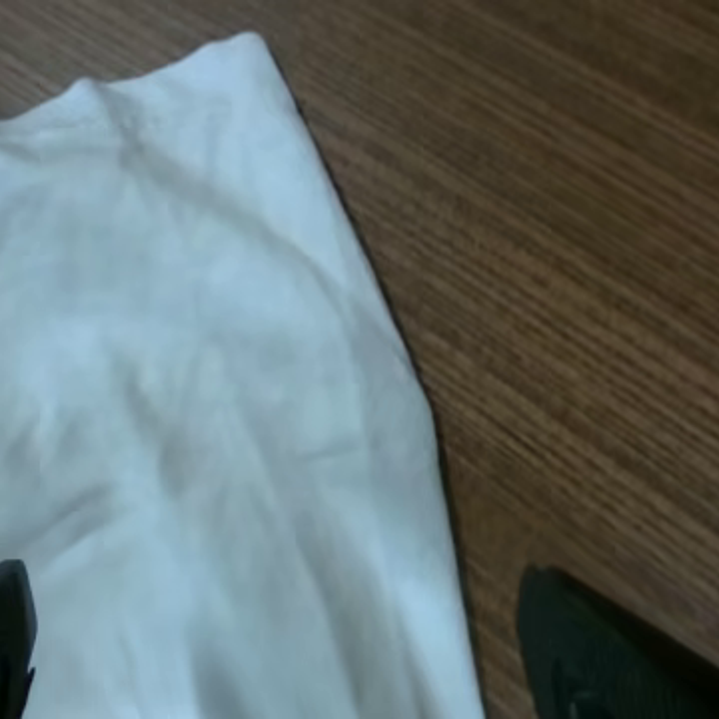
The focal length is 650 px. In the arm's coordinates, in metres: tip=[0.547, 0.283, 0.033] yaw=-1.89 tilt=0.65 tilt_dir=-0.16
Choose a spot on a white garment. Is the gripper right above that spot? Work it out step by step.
White garment: at (48, 362)
Spot straight below the gripper: (312, 568)
Error right in the picture ~ -0.062 m
Error up in the picture ~ 0.045 m
Picture right, in the arm's axes = (cos(yaw), sin(yaw)) = (cos(-1.89), sin(-1.89)) = (-0.314, -0.949)
Picture up, in the arm's axes = (-sin(yaw), cos(yaw)) = (0.949, -0.314)
Move = error right * picture right + error up * picture up = -0.062 * (-0.314, -0.949) + 0.045 * (0.949, -0.314) = (0.062, 0.045) m
Target = tip + move = (0.547, 0.283) + (0.062, 0.045) = (0.609, 0.328) m
Distance to move = sqrt(0.062**2 + 0.045**2) = 0.077 m
Lined up (within 0.02 m)? 0.077 >= 0.02, so no
